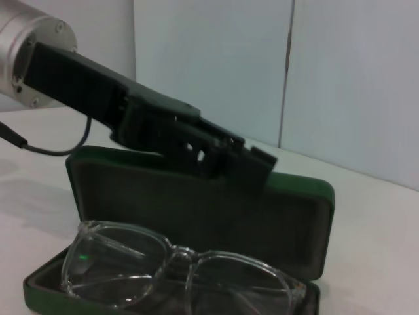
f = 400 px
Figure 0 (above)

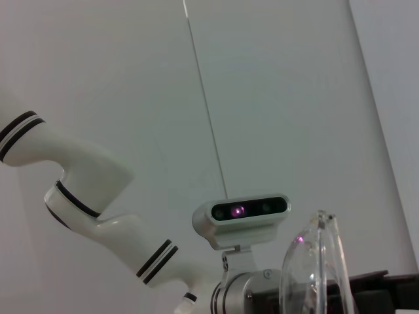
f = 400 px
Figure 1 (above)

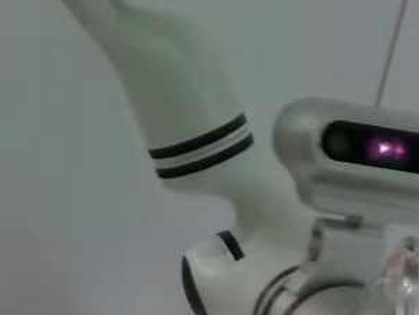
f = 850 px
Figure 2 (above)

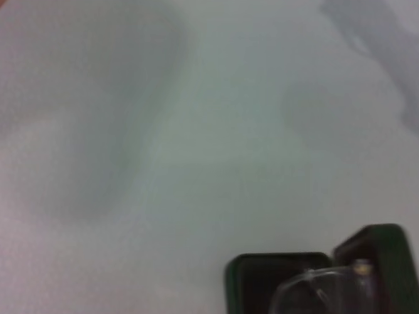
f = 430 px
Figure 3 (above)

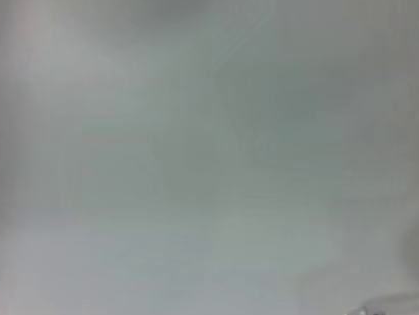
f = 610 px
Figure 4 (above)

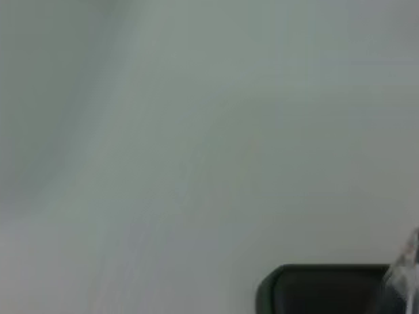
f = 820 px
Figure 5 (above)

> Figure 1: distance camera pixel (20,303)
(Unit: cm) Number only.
72
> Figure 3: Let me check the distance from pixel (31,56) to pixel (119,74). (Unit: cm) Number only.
5
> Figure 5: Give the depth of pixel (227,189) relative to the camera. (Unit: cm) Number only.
28
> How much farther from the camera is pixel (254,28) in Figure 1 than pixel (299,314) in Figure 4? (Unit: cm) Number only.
57
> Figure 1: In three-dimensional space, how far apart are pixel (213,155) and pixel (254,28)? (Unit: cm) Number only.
26
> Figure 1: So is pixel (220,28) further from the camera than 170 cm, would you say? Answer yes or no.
No.
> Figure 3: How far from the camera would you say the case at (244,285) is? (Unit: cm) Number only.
23
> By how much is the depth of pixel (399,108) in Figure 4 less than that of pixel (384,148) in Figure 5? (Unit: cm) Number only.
7
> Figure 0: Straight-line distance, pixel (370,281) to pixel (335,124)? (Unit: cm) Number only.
26
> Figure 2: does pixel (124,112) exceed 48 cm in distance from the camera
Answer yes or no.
Yes.
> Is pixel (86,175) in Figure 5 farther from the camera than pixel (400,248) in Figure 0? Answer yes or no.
No.
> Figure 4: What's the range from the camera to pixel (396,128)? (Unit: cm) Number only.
23
